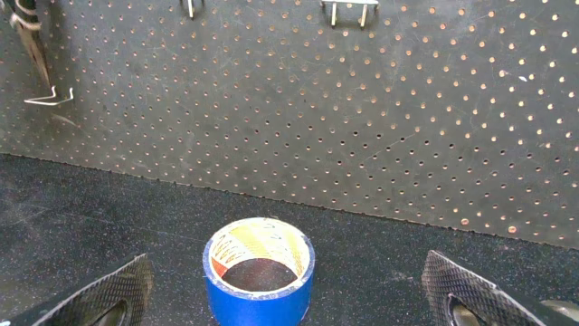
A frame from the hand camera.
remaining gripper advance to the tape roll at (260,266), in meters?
~0.138 meters
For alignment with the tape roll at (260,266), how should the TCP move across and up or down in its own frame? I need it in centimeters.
left by 3.1 centimeters, down by 15.4 centimeters
